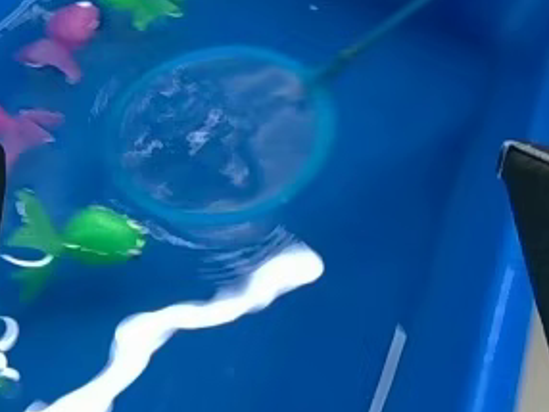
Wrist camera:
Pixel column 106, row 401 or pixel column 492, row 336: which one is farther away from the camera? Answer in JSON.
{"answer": "pixel column 106, row 401"}

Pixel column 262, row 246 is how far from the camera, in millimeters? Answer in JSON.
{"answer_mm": 220}

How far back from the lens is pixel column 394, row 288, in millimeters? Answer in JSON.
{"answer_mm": 222}

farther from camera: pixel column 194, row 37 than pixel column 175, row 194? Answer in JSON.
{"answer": true}

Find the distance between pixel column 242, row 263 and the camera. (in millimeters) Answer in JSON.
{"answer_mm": 215}

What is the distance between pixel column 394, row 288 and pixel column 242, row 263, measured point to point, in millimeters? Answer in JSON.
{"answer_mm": 44}

